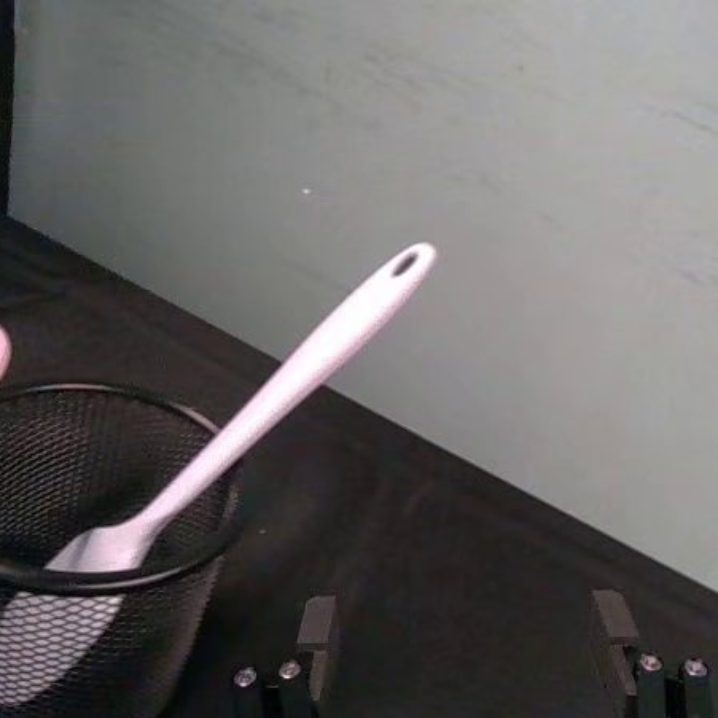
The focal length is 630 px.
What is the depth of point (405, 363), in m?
0.787
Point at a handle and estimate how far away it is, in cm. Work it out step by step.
Location: (370, 306)
Opposite edges: (143, 532), (430, 245)
Size in pixels = sqrt((430 - 143)**2 + (532 - 245)**2) = 406 px
Real size ~ 13.5 cm
Distance = focal length * real size / size in pixels = 630 * 13.5 / 406 = 20.9 cm
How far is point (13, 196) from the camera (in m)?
0.870
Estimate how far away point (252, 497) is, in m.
0.346
